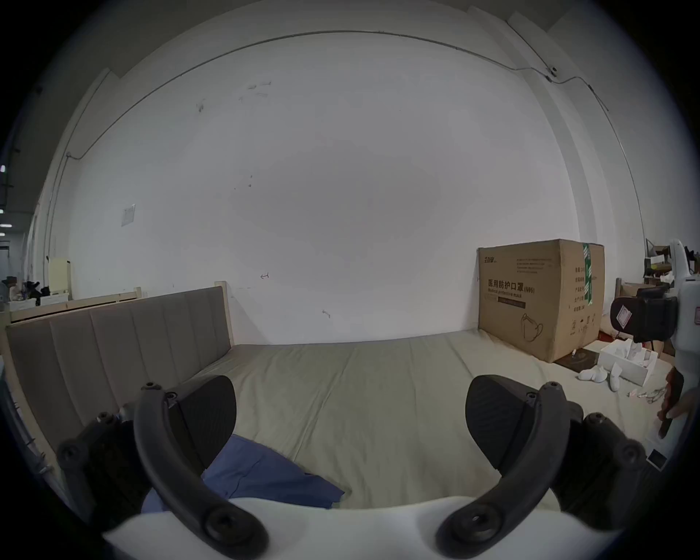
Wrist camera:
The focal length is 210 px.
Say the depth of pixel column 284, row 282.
It's roughly 108.6 cm from the lens.

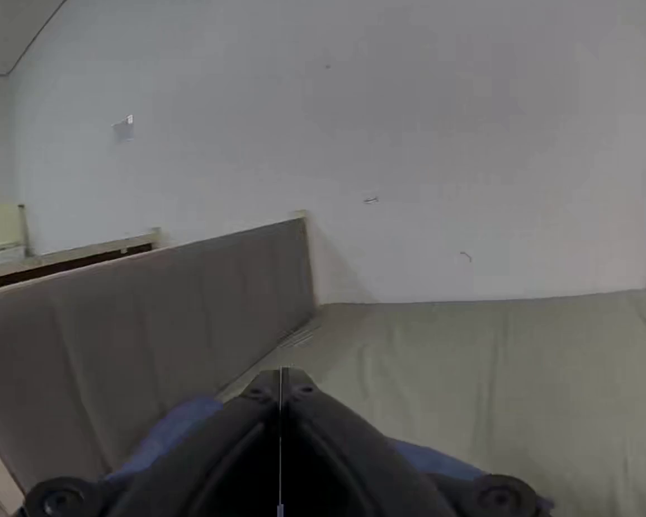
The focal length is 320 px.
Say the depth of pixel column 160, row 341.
It's roughly 52.3 cm from the lens.

